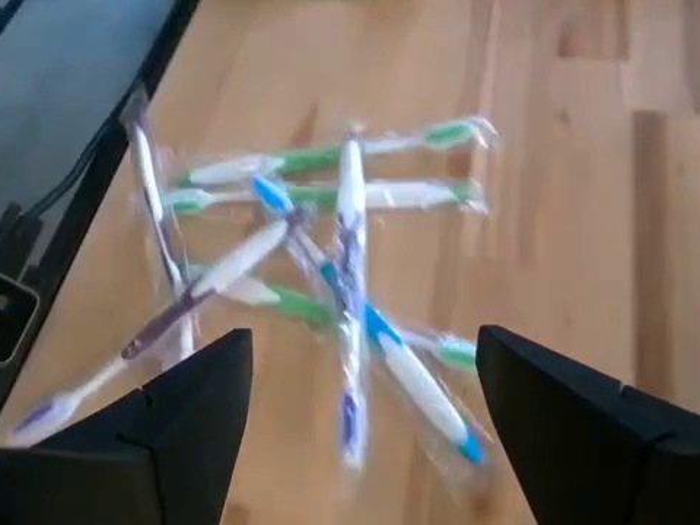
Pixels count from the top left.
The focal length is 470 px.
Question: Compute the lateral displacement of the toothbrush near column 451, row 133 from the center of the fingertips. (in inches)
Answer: 2.5 right

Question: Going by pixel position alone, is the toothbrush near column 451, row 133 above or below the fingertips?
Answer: above

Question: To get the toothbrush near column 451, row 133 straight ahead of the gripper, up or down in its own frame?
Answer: up

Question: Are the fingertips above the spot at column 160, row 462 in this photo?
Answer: yes

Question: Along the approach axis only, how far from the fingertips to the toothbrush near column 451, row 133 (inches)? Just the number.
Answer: 7.9

